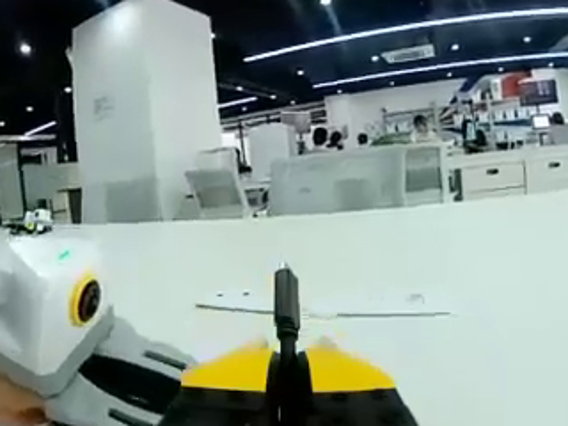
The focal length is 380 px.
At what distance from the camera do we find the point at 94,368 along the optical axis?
0.180 m

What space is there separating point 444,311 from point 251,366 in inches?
11.78

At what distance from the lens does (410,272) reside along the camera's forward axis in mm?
467

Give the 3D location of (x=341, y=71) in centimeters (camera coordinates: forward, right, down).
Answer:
(489.7, 80.9, -195.0)

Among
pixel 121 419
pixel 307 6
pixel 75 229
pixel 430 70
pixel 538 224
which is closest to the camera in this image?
pixel 121 419

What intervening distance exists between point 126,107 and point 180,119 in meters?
0.494

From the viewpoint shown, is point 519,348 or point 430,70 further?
point 430,70

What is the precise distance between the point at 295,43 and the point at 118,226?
4390 millimetres

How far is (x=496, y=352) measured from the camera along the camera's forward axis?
24.5 cm

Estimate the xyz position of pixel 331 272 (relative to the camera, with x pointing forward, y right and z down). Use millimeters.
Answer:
(521, 66, 85)

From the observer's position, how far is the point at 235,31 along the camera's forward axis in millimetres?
4615

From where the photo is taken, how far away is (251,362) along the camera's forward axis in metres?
0.096

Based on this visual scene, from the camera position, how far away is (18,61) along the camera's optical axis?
390.4cm

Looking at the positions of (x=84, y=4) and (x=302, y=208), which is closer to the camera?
(x=302, y=208)

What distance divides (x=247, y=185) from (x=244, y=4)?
262.4 cm

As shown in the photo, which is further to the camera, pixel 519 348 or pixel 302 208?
pixel 302 208

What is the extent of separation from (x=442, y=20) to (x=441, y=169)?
3.432 meters

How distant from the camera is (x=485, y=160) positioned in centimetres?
207.7

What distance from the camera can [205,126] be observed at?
3479mm

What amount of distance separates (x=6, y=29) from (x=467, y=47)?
20.543ft

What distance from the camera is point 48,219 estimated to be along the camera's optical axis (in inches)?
51.15

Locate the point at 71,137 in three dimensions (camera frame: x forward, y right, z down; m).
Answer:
(3.359, -2.193, -0.722)

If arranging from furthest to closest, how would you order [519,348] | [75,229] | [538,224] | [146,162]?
1. [146,162]
2. [75,229]
3. [538,224]
4. [519,348]
